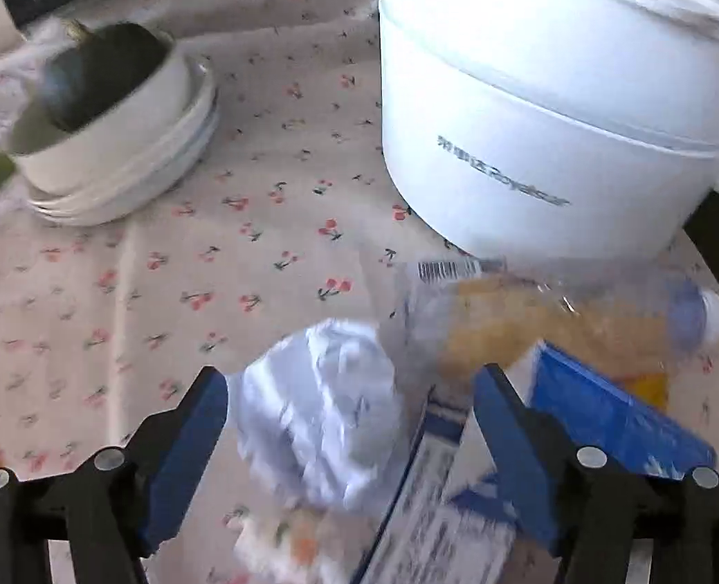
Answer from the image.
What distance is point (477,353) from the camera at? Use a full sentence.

In camera coordinates, point (477,353) has a depth of 7.9 in.

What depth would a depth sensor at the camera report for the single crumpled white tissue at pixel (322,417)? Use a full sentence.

From the viewpoint of this photo, the single crumpled white tissue at pixel (322,417) is 5.8 in away.

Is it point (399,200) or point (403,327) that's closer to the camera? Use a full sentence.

Of point (399,200) and point (403,327), the camera is closer to point (403,327).

